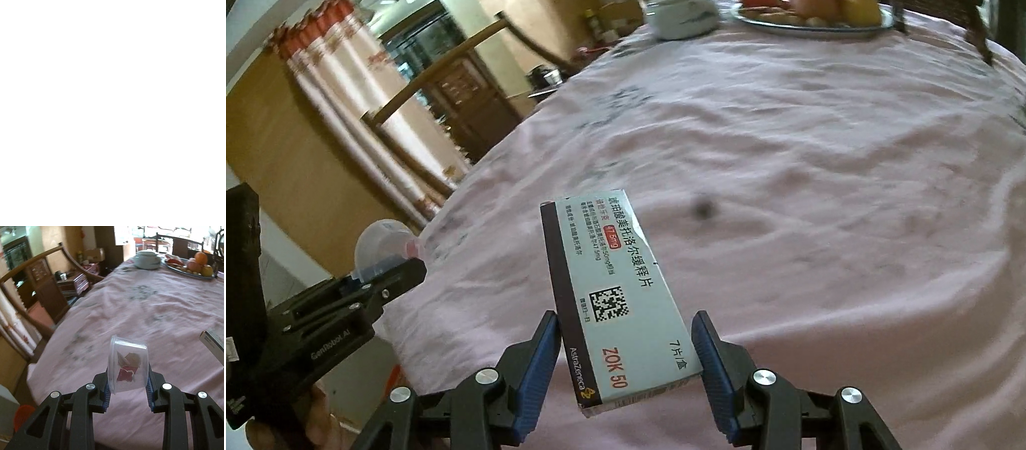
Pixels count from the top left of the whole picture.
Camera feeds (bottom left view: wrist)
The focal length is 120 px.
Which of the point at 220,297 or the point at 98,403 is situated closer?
the point at 98,403

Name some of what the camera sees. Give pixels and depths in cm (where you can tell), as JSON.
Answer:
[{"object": "box", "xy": [218, 345], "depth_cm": 11.6}, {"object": "wooden chair", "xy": [46, 292], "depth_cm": 64.5}, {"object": "fruit plate", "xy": [192, 268], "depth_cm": 40.0}, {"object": "white lidded bowl", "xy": [147, 260], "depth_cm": 44.4}, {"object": "clear plastic cup", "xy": [128, 365]}, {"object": "pink-clothed table", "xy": [167, 311], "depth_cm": 27.5}]

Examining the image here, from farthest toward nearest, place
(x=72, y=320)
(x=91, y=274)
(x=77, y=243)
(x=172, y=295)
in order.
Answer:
(x=77, y=243) > (x=91, y=274) > (x=172, y=295) > (x=72, y=320)

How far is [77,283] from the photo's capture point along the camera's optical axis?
1.549 m

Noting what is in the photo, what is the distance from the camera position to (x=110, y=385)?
8.4cm

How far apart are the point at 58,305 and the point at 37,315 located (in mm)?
1898

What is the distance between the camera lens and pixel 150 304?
0.298 m

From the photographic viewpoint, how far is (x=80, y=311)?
0.944 ft

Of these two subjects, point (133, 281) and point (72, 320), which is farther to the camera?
point (133, 281)

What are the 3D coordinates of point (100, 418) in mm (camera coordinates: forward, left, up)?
(141, 21, -115)

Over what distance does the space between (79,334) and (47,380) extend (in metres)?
0.114

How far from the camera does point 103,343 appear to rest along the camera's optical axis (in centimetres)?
23.3

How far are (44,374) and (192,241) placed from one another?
1.537 metres

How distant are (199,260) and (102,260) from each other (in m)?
2.050

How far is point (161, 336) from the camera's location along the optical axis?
0.749ft

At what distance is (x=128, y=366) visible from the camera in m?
0.088

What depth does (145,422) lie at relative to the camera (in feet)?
0.424

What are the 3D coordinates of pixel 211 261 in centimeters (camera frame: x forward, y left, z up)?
(78.1, -111.4, 90.6)
